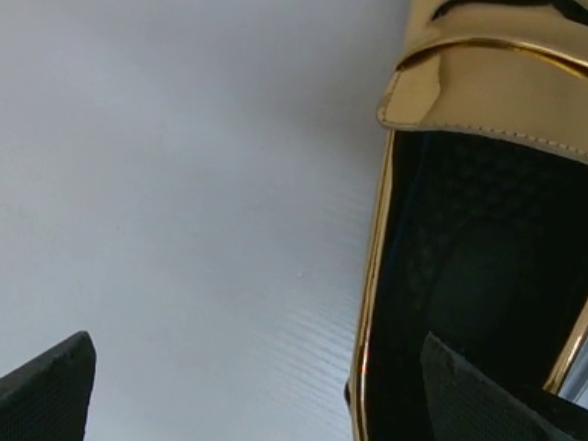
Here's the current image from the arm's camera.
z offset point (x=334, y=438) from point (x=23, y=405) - 17.7 cm
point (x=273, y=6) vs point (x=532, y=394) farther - Point (x=273, y=6)
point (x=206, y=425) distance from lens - 29.3 cm
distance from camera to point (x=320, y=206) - 26.4 cm
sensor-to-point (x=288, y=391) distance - 27.9 cm
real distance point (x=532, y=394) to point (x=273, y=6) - 20.3 cm
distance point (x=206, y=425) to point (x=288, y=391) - 4.9 cm
